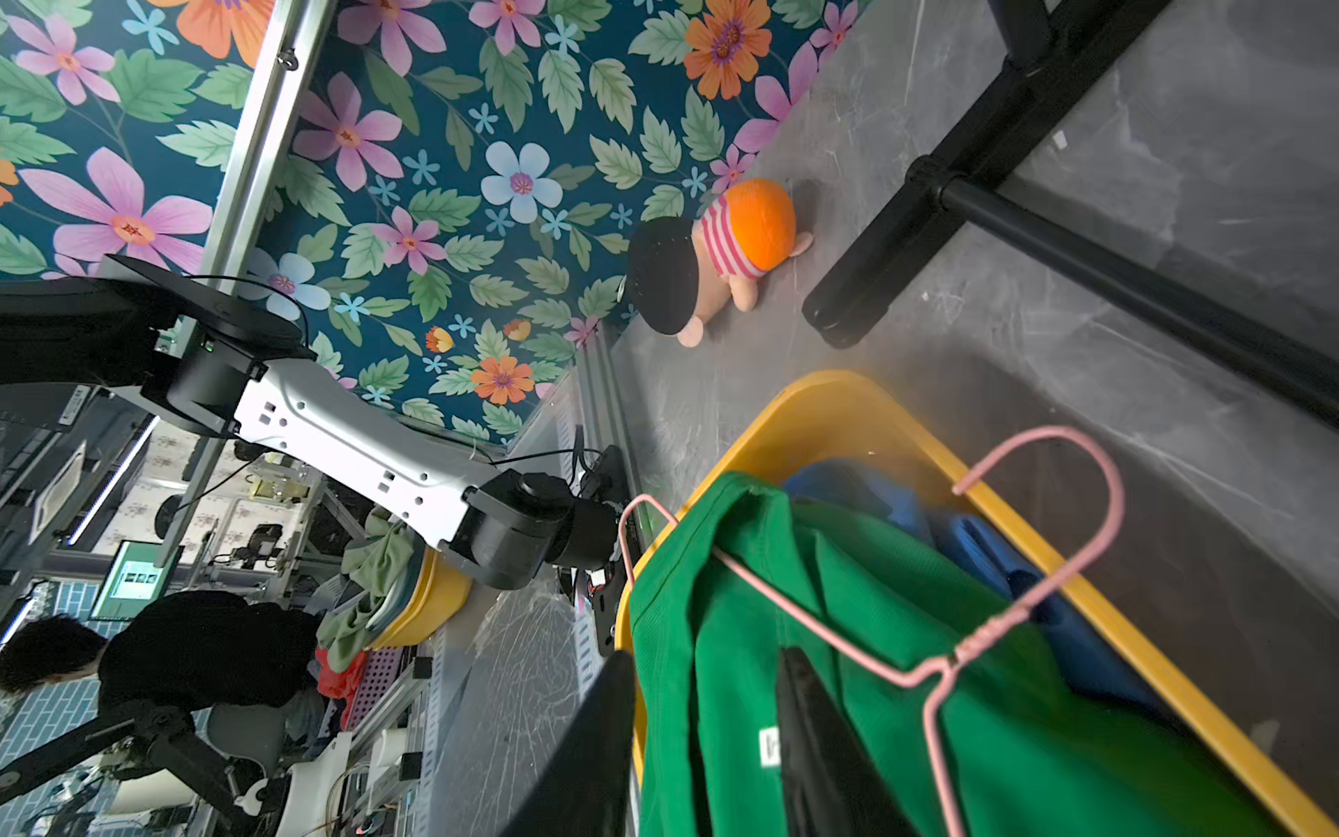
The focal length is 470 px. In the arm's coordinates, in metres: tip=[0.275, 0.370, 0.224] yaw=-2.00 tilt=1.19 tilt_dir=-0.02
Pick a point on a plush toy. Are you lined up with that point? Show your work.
Plush toy: pixel (717, 247)
Going straight down, the gripper lands at: (924, 697)
Offset right in the picture ≈ -0.111 m
Offset up in the picture ≈ 0.333 m
Picture right, in the arm's axes = (cos(yaw), sin(yaw)) = (cos(-2.00), sin(-2.00)) = (-0.416, -0.909)
Picture up, in the arm's axes = (-sin(yaw), cos(yaw)) = (0.909, -0.416)
Move = offset right * picture right + offset up * picture up = -0.111 * (-0.416, -0.909) + 0.333 * (0.909, -0.416) = (0.349, -0.038) m
New position = tip + move = (0.275, 0.370) + (0.349, -0.038) = (0.624, 0.332) m
Length of the move = sqrt(0.349^2 + (-0.038)^2) = 0.351 m
Lined up (within 0.02 m)? 0.351 >= 0.02, so no
